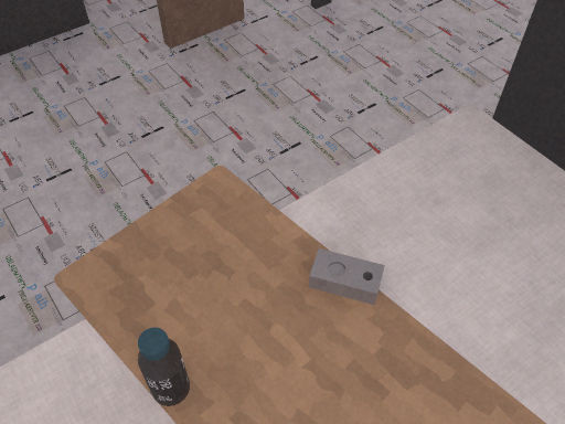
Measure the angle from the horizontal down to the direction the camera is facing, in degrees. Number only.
52
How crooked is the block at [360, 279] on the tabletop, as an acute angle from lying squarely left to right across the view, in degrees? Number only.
18
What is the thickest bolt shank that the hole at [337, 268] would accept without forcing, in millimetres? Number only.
22
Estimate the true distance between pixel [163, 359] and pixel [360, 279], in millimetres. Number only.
268
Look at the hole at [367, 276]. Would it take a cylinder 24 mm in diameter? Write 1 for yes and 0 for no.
0
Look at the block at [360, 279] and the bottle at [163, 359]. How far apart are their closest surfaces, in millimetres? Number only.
189
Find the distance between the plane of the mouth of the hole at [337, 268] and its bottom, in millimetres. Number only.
5
